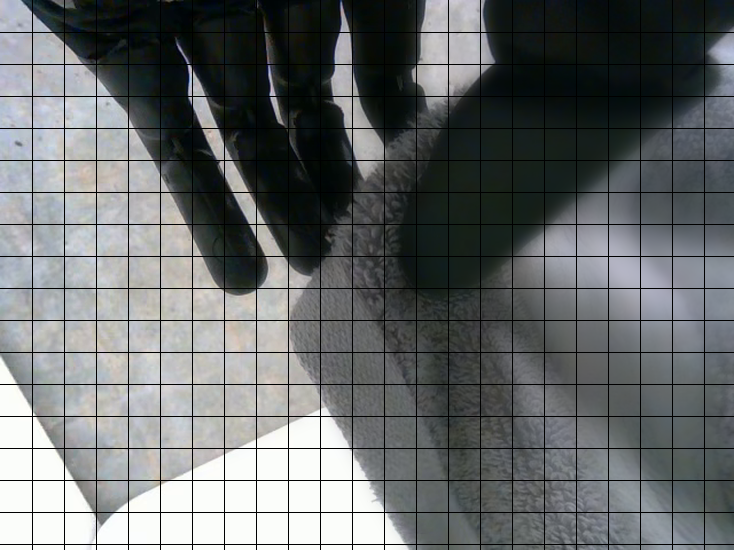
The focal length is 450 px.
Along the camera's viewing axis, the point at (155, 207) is 576 mm out.
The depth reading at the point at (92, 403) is 586 mm.
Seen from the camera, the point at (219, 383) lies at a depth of 628 mm.
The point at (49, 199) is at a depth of 541 mm.
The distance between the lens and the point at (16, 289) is 545 mm.
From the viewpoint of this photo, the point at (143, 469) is 614 mm away.
